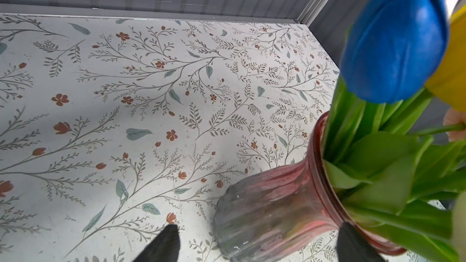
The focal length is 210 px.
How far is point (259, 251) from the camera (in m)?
0.217
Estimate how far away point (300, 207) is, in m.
0.173
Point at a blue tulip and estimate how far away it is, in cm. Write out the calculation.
Position in the image: (395, 38)
Edge pixels: (358, 17), (441, 59)
Span in the image = sqrt((441 - 358)^2 + (59 - 17)^2) = 93 px
True span: about 3.0 cm
Distance = focal length * true span / span in the image = 210 * 3.0 / 93 = 6.8 cm
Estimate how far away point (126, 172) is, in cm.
26.7
